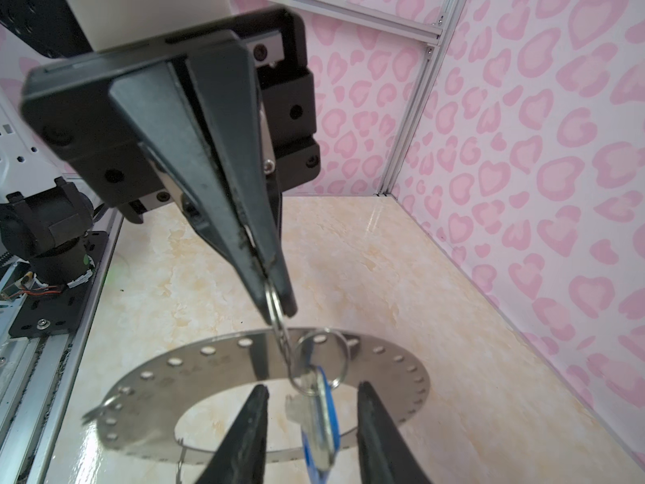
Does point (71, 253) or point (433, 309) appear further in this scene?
point (433, 309)

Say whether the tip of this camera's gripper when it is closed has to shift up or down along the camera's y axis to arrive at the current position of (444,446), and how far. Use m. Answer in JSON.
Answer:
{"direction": "down", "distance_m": 0.195}

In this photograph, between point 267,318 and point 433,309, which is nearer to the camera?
point 267,318

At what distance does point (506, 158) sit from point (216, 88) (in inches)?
25.68

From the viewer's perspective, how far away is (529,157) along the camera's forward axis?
1.761 feet

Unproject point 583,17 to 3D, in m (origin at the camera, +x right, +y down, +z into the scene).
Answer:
(0.424, -0.344, 0.463)

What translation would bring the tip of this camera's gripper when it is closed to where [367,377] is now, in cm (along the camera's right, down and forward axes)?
(2.2, -0.2, 1.1)

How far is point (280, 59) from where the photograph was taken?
115 mm

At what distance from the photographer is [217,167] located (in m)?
0.076

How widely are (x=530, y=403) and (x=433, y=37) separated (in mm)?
739

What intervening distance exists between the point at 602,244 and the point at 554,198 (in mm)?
99

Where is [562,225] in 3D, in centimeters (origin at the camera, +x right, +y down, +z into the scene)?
(42.0, -2.8, 49.5)

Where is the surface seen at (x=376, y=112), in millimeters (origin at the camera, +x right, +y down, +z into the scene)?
(150, -340, 772)

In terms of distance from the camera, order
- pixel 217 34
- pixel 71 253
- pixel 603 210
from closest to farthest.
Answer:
pixel 217 34
pixel 71 253
pixel 603 210

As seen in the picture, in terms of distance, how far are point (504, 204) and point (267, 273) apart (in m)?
0.651

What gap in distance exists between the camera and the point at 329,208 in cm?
72.7

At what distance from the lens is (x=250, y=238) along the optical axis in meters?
0.072

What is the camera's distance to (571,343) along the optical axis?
0.488 m

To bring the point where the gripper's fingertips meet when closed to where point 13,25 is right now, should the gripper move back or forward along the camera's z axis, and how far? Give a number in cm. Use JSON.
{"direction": "forward", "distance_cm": 5.5}

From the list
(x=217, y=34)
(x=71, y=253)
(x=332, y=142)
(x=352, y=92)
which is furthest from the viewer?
(x=332, y=142)

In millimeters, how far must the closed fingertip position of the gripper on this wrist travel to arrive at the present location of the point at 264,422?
17

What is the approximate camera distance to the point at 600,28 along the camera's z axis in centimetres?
44.4

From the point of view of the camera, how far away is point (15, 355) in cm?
31.4

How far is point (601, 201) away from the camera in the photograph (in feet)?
1.471

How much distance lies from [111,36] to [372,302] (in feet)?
1.580

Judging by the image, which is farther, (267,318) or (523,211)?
(523,211)

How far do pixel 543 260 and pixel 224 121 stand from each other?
0.629m
